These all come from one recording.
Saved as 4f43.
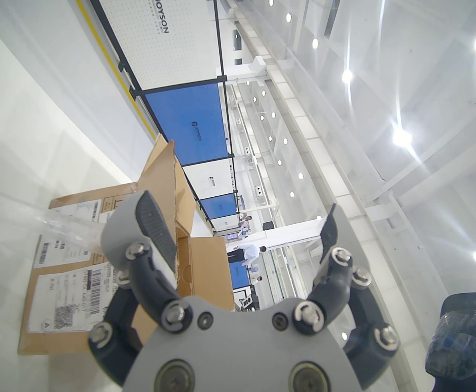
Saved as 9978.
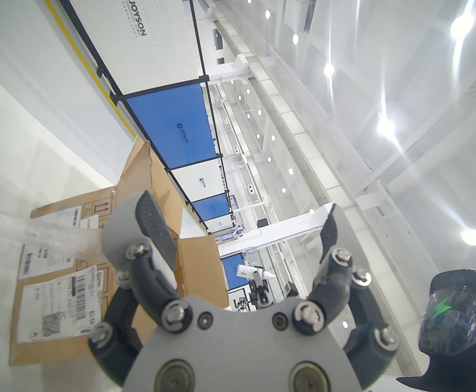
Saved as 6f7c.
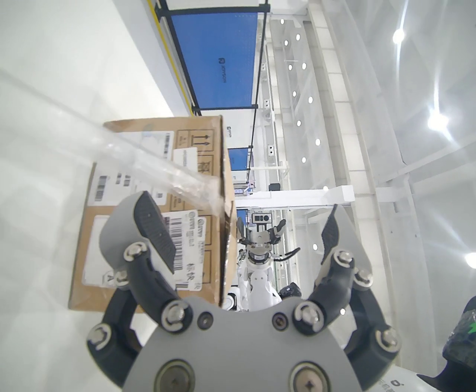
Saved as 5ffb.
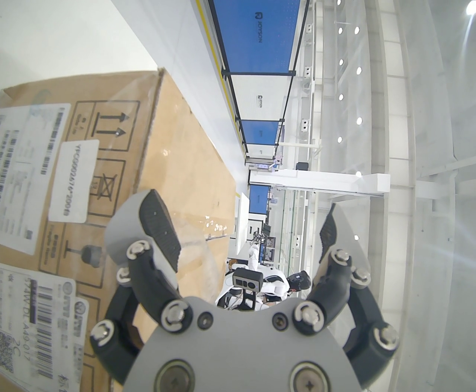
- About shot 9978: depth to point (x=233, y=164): 7.20 metres
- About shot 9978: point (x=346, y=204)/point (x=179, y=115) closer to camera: point (x=179, y=115)
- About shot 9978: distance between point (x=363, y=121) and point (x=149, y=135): 4.73 metres
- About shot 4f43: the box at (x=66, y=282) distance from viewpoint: 0.23 metres
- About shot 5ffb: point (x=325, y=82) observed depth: 5.90 metres
